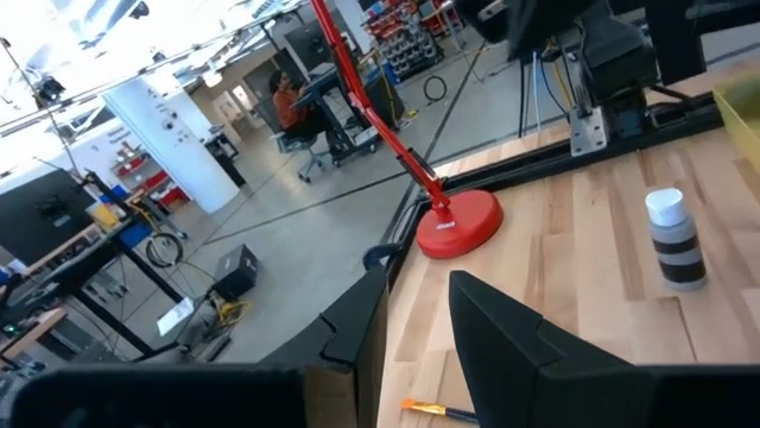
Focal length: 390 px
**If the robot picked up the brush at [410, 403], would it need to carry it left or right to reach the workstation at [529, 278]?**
right

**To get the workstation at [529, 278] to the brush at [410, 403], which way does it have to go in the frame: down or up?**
down

